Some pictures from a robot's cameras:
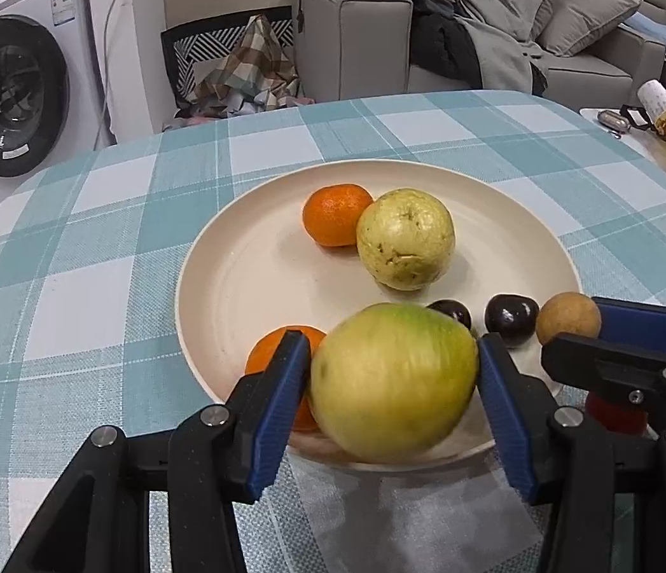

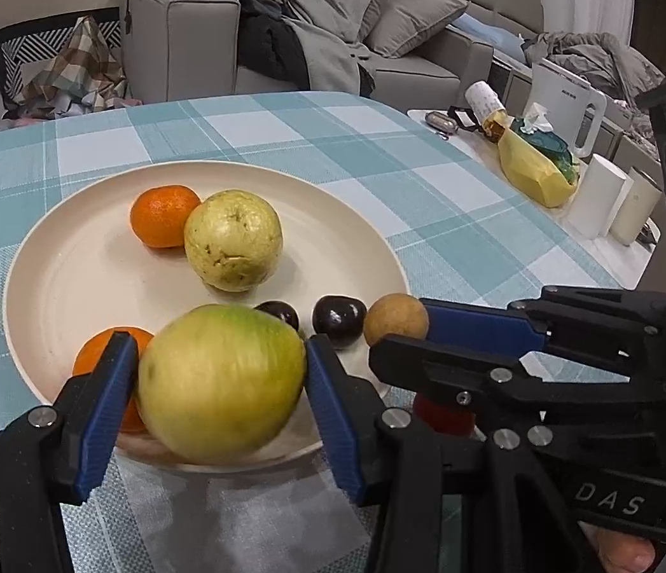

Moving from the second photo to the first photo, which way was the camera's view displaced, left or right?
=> Left.
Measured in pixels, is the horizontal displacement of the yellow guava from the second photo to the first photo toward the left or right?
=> Right.
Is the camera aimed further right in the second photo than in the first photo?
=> Yes.
